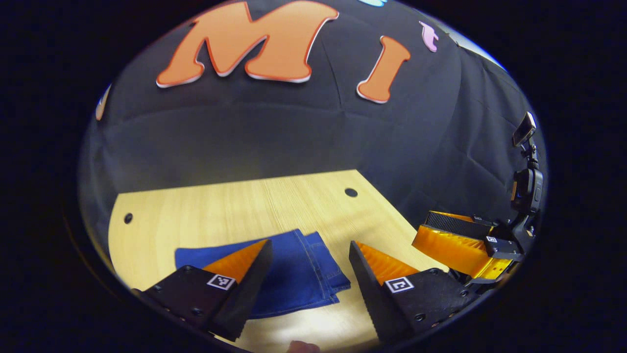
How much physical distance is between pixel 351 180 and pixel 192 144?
0.65m

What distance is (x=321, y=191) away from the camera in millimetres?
608

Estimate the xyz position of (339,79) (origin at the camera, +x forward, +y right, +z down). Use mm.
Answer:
(344, 71, -313)

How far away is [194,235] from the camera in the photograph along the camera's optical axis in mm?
344

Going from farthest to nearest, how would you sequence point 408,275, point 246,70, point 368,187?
point 368,187 > point 246,70 > point 408,275

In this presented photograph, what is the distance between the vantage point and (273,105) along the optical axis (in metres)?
0.36

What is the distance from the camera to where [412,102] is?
0.47m

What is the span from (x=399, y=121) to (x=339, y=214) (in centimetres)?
49.5

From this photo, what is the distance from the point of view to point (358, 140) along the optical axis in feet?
1.92

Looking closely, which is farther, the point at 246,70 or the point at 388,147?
the point at 388,147

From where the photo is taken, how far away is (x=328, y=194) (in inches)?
23.61

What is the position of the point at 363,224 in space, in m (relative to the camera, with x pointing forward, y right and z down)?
(0.512, 0.175, 0.178)

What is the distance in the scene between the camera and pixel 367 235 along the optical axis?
473 mm

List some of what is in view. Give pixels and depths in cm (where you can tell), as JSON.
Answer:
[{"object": "blue jeans", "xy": [294, 274]}, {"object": "light wooden table", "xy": [235, 206], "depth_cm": 47.3}]

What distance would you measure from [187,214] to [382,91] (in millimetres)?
810

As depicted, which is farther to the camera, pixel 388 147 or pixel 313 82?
pixel 388 147

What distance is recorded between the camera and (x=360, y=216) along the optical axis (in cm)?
53.8

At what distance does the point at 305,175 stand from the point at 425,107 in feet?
2.12
